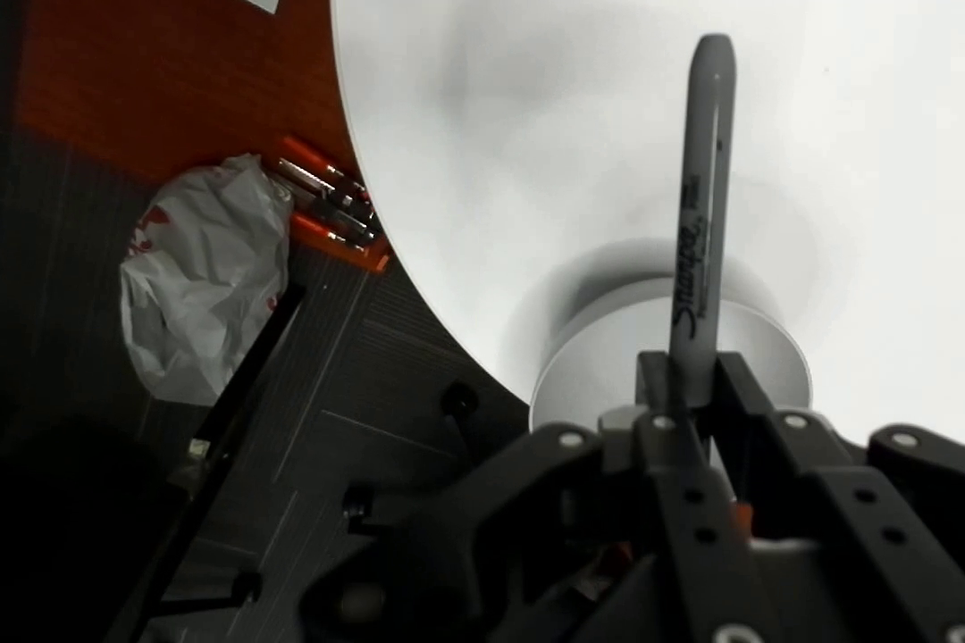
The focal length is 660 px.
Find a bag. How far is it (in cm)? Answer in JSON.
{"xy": [208, 286], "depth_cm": 93.6}
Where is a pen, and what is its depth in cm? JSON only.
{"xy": [704, 179], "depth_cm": 15.0}
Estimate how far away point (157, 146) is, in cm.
108.1
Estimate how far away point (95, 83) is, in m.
1.024
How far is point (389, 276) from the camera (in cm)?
123.2
